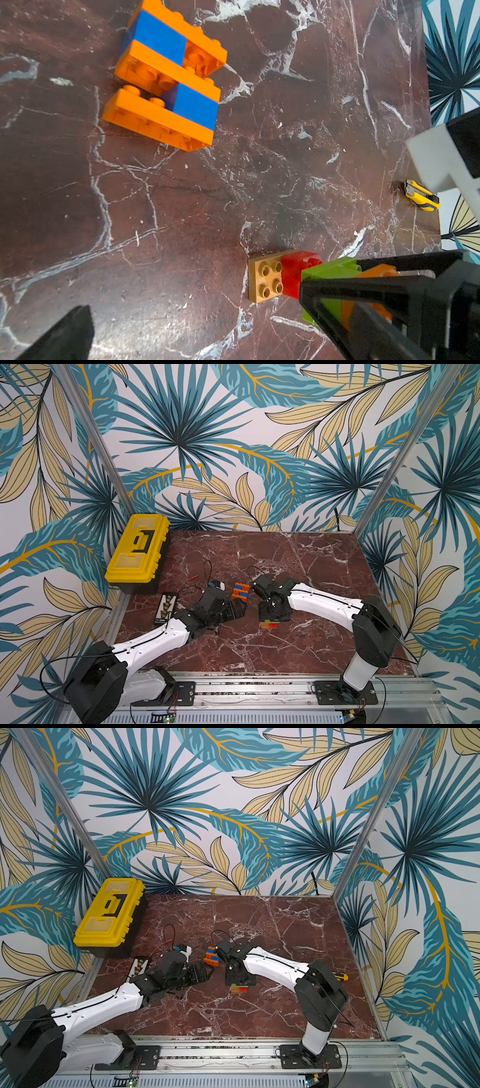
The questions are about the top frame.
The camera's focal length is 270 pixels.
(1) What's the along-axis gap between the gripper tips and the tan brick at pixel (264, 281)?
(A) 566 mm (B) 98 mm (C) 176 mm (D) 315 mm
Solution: B
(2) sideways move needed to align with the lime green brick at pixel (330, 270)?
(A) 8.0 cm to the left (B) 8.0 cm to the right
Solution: B
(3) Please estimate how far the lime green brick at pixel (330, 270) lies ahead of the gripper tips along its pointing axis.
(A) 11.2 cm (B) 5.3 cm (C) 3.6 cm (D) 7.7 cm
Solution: D
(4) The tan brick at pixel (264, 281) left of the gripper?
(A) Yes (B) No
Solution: B
